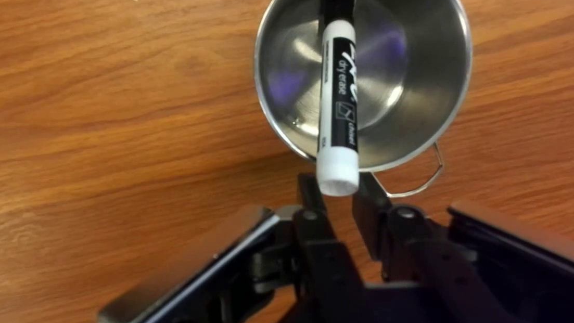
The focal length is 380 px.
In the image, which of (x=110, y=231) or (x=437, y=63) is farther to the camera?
(x=110, y=231)

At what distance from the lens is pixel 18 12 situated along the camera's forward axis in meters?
0.216

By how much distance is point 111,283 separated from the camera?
0.264 m

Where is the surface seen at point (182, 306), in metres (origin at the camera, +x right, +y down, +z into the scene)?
(-0.024, 0.033, 0.086)

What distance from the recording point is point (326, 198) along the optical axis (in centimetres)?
26.1

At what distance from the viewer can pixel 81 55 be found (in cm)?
22.5

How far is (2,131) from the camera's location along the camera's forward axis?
0.764ft

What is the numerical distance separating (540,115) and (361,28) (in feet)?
0.445

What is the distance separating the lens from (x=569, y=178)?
10.53 inches

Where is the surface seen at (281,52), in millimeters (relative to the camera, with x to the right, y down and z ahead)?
(-4, -65, 228)

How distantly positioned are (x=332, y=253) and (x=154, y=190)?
0.180 metres

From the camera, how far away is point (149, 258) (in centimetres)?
26.2

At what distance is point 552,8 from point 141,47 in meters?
0.251

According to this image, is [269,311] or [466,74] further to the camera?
[269,311]

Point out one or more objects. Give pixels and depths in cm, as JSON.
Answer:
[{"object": "grey metal pot", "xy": [443, 35], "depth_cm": 17.6}, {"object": "marker", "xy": [339, 97], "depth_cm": 16.8}]

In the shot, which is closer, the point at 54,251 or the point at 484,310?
the point at 484,310

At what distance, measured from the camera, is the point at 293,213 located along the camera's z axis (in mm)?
131

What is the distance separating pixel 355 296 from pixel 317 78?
0.174 meters
